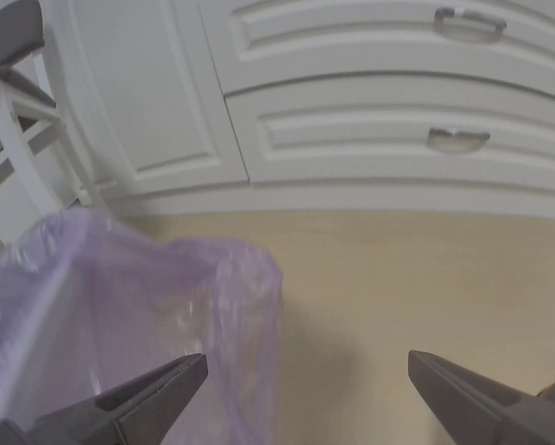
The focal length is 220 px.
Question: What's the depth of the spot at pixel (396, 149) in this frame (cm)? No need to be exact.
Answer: The camera is 34 cm from the spot at pixel (396, 149).

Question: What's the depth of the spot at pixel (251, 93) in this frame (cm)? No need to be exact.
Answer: The camera is 36 cm from the spot at pixel (251, 93).

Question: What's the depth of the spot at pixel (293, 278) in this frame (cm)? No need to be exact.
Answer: The camera is 34 cm from the spot at pixel (293, 278).

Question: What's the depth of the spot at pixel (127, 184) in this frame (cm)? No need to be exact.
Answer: The camera is 60 cm from the spot at pixel (127, 184).

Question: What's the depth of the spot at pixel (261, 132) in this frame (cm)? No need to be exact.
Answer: The camera is 40 cm from the spot at pixel (261, 132).

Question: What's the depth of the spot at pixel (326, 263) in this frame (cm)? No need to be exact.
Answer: The camera is 35 cm from the spot at pixel (326, 263).

